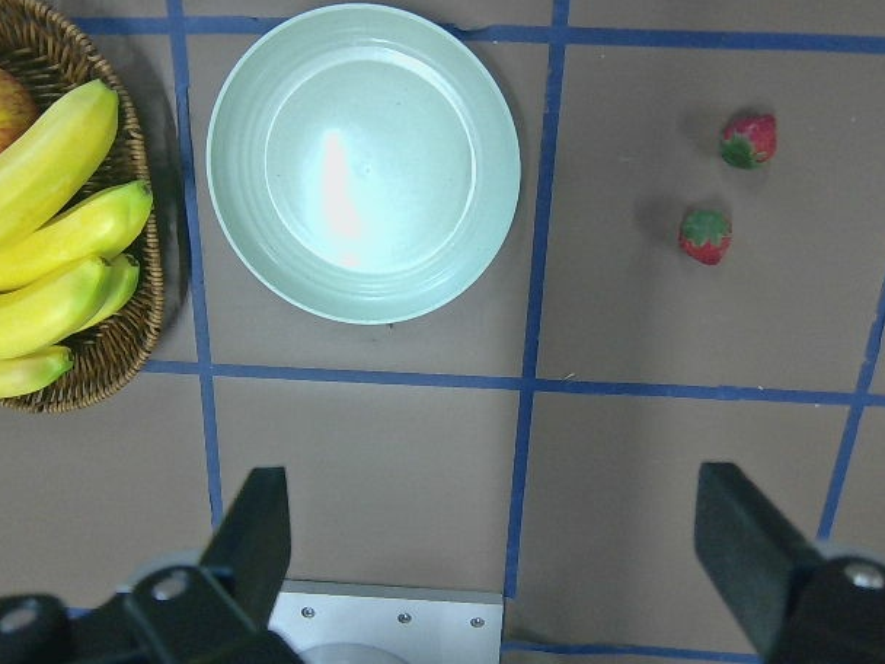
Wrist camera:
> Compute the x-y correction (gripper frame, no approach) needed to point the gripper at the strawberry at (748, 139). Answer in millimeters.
right 165; up 89
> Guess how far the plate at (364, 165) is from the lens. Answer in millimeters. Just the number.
441
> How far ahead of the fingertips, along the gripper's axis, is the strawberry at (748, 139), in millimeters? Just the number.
273
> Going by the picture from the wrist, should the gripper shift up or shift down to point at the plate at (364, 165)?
up
